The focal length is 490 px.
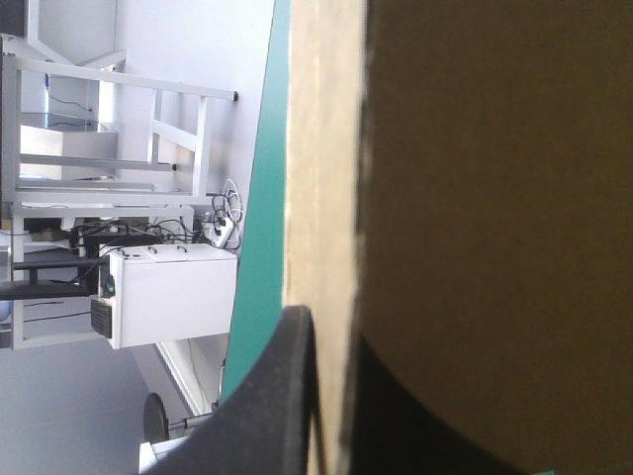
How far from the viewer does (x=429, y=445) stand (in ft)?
0.209

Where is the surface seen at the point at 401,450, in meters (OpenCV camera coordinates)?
(0.011, 0.030, 0.063)

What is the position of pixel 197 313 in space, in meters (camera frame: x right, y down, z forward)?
(-0.702, 0.603, 2.957)

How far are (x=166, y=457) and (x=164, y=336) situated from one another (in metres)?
3.041

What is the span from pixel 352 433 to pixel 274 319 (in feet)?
1.491

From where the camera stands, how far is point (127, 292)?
9.024 ft

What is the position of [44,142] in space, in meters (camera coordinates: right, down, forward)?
(-2.175, -0.567, 3.988)

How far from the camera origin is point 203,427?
0.071m

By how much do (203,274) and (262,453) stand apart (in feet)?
9.736

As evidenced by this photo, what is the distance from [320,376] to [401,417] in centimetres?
2.5

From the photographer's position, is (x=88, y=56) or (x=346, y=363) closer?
(x=346, y=363)

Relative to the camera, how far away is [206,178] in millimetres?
3072

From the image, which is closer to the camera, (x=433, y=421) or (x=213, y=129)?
(x=433, y=421)

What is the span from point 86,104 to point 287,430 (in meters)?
4.988

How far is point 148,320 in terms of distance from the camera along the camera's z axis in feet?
9.309

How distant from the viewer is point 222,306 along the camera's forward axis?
9.881 ft

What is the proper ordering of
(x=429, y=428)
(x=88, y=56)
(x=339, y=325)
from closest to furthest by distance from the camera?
1. (x=429, y=428)
2. (x=339, y=325)
3. (x=88, y=56)

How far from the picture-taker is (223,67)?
2.939m

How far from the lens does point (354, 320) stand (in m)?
0.094

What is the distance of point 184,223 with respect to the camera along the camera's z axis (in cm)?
327.4

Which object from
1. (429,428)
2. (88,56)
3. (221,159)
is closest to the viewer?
(429,428)

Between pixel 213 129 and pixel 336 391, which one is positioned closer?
pixel 336 391
